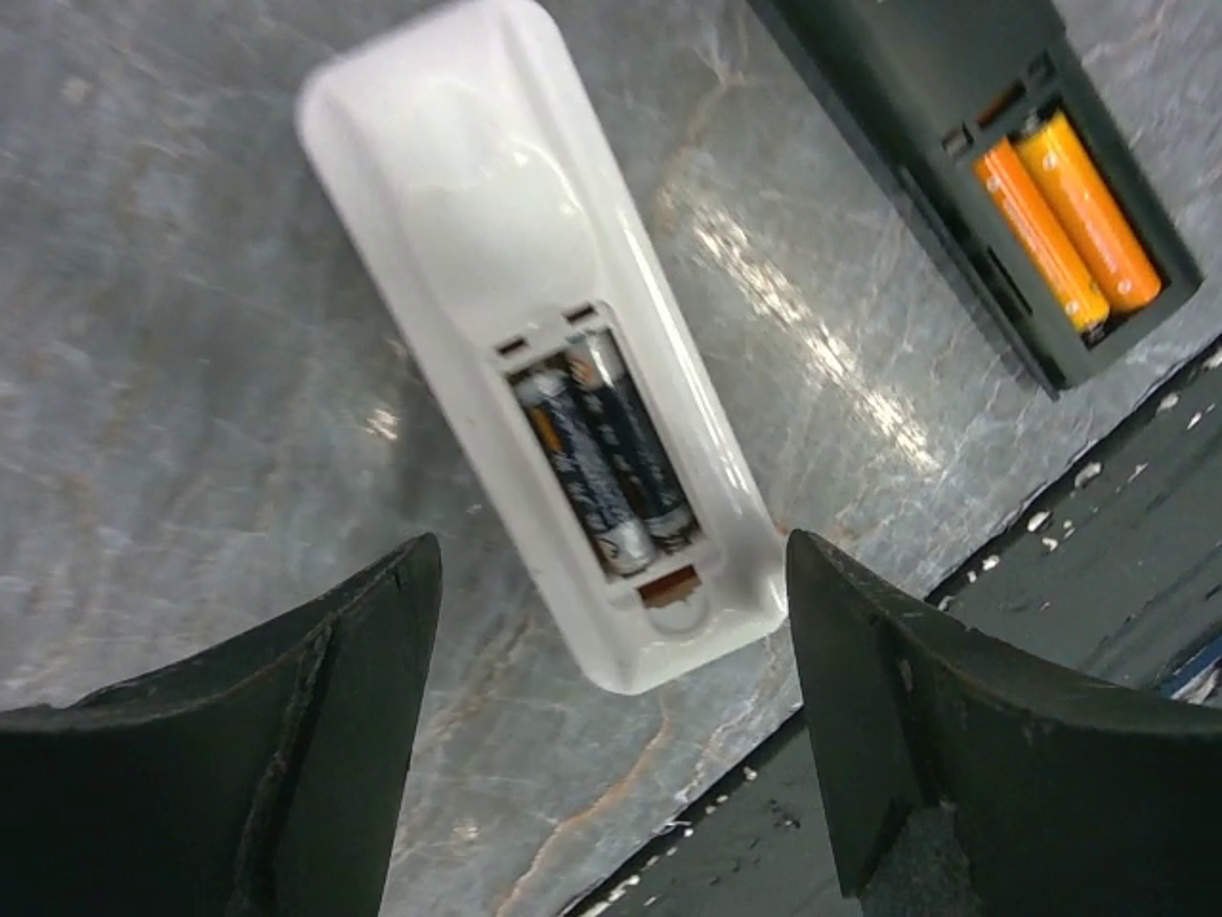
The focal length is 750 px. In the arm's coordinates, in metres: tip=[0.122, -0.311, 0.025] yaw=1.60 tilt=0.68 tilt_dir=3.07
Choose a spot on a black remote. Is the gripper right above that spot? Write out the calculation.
Black remote: pixel (898, 77)
Where the gripper would land: (611, 558)
Offset right in the image: about 0.054 m
Offset up in the image: about 0.090 m
Image right, in the arm's axes = (cos(yaw), sin(yaw)) = (cos(1.60), sin(1.60)) = (-0.029, 1.000)
Image up, in the arm's axes = (-sin(yaw), cos(yaw)) = (-1.000, -0.029)
Move = offset right * image right + offset up * image up = 0.054 * (-0.029, 1.000) + 0.090 * (-1.000, -0.029) = (-0.092, 0.051) m
Target = tip + move = (0.122, -0.311) + (-0.092, 0.051) = (0.030, -0.260) m
Distance to move = sqrt((-0.092)^2 + 0.051^2) = 0.105 m
Lined up (within 0.02 m)? 0.105 >= 0.02, so no
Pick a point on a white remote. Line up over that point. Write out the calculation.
White remote: pixel (478, 172)
Where the gripper would land: (611, 558)
Offset right in the image: about -0.022 m
Offset up in the image: about 0.072 m
Image right, in the arm's axes = (cos(yaw), sin(yaw)) = (cos(1.60), sin(1.60)) = (-0.029, 1.000)
Image up, in the arm's axes = (-sin(yaw), cos(yaw)) = (-1.000, -0.029)
Move = offset right * image right + offset up * image up = -0.022 * (-0.029, 1.000) + 0.072 * (-1.000, -0.029) = (-0.071, -0.024) m
Target = tip + move = (0.122, -0.311) + (-0.071, -0.024) = (0.051, -0.335) m
Distance to move = sqrt((-0.071)^2 + (-0.024)^2) = 0.075 m
Lined up before moving (within 0.02 m)? 0.075 >= 0.02, so no
